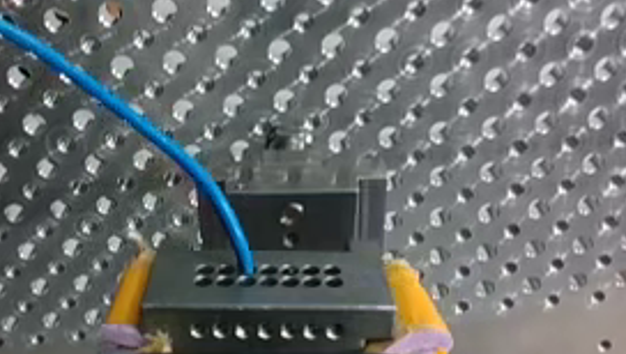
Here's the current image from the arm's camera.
I'm trying to figure out if the connector near <270, 290> or the holder near <288, 214> is closer to the camera. Which?
(A) the connector (B) the holder
A
For this image, determine the depth of the surface at <620, 109>.
(A) 0.138 m (B) 0.278 m (C) 0.069 m
B
Say whether the surface at <97, 214> is located less than 0.66 m from the camera that shot this.
(A) No (B) Yes
B
